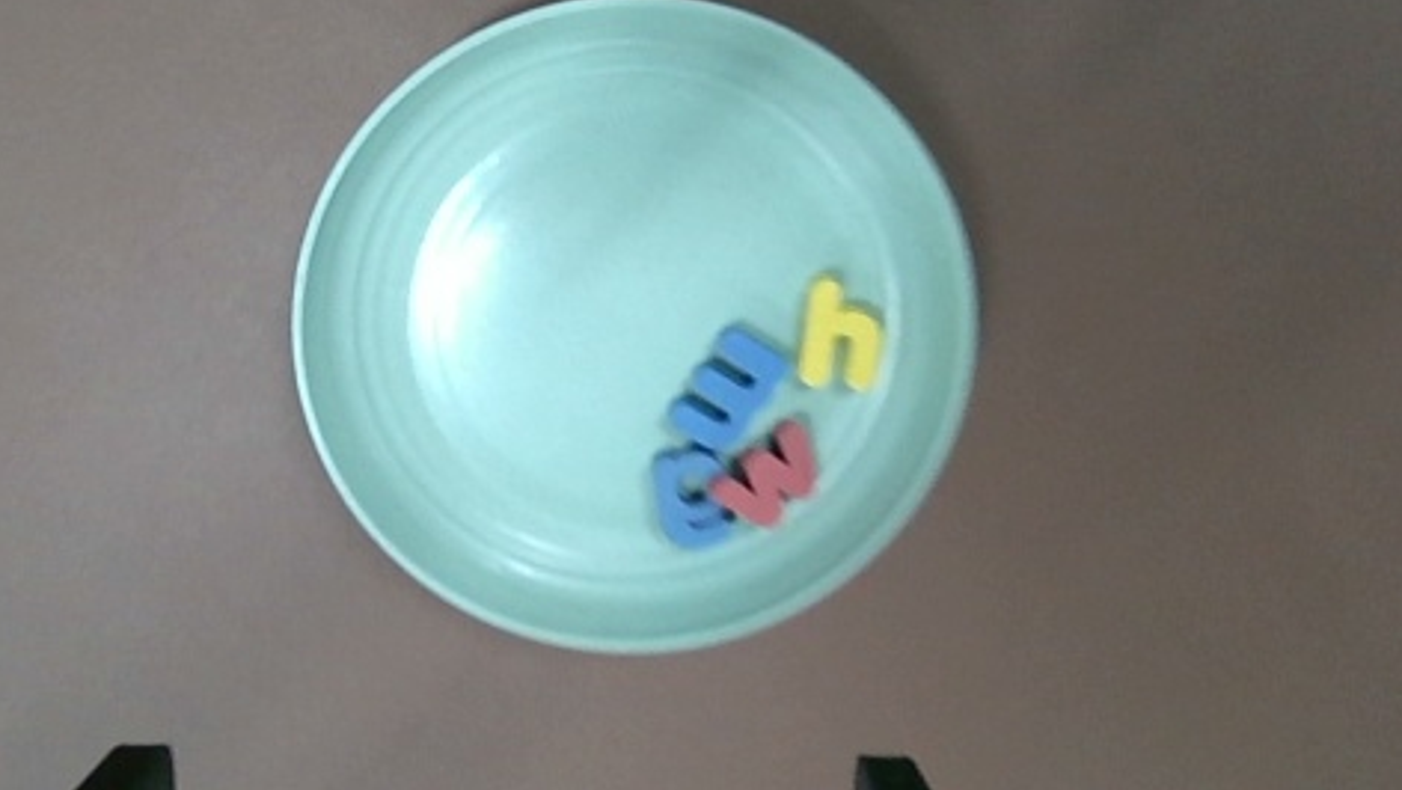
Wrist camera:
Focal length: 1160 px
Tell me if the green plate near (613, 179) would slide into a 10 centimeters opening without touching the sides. nope
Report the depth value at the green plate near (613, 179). about 34.9 centimeters
